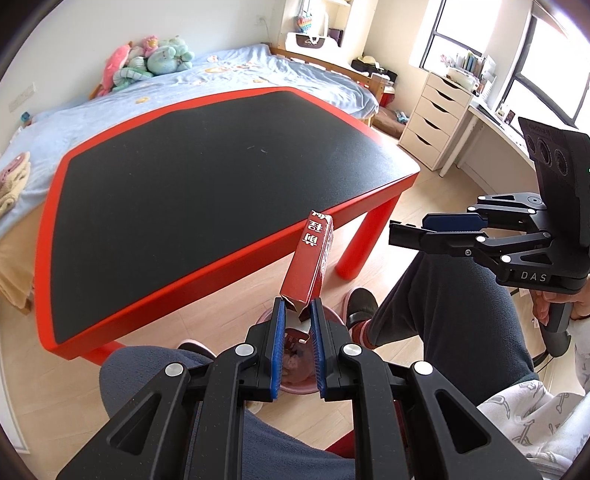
the surface at (388, 66) to the surface at (349, 177) straight line = 225.7 cm
3D distance between the surface at (291, 407) and the surface at (414, 227) = 59.3 cm
less depth (the surface at (232, 425) vs the surface at (291, 407)) = the surface at (232, 425)
the surface at (145, 208) z distance from camera = 25.8 cm
the surface at (414, 227)-to-surface at (388, 66) depth gap = 149.6 cm
additional distance the surface at (370, 60) beyond the surface at (349, 177) = 128.3 cm
distance the surface at (232, 425) to the surface at (145, 208) = 29.6 cm
